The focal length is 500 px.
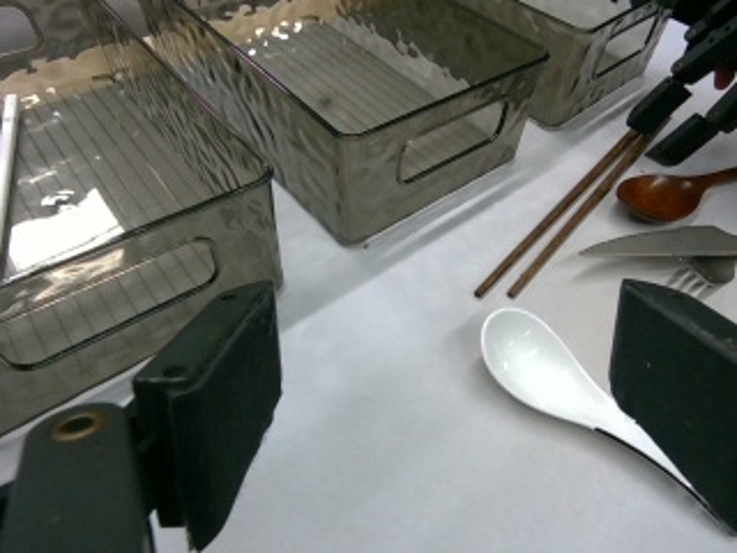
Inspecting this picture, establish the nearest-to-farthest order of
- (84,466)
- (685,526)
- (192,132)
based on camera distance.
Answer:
(84,466) < (685,526) < (192,132)

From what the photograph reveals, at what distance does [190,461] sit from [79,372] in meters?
0.18

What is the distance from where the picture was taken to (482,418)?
22.7 centimetres

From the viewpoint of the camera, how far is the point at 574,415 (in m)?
0.22

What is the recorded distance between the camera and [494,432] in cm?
22.3

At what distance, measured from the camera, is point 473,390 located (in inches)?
9.26

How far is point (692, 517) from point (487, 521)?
3.48 inches

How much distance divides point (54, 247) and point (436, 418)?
0.22m

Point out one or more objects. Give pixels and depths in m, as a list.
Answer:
- white spoon (546, 369): 0.232 m

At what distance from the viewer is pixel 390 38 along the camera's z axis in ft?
1.30

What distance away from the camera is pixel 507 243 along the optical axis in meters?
0.30

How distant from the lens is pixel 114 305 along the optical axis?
0.844ft

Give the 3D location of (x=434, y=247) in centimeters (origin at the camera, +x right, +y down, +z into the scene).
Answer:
(3.9, -1.7, 29.2)

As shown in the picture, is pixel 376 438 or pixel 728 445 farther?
pixel 376 438

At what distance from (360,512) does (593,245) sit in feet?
0.67

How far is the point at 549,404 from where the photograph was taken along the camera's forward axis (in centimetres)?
22.1

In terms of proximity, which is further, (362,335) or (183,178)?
(183,178)

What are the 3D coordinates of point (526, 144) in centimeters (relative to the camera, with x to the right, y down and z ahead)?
(11.6, -9.7, 35.9)
